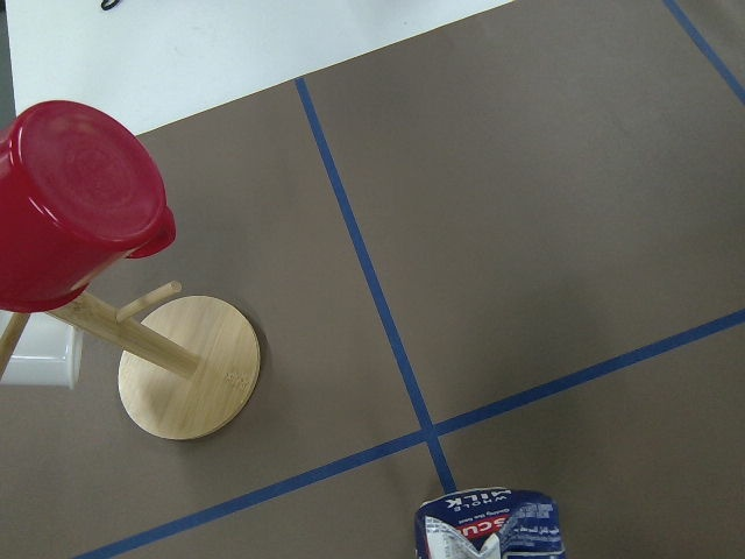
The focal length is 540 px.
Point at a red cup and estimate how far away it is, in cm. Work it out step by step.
Location: (84, 206)
Opposite edges: (87, 106), (87, 283)
Size in pixels = 283 - 106 = 177 px
True size ≈ 7.6 cm
Distance = focal length · true size / size in pixels = 540 · 7.6 / 177 = 23.2 cm
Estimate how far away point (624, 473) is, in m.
0.41
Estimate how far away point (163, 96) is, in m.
0.67
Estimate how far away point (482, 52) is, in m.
0.57
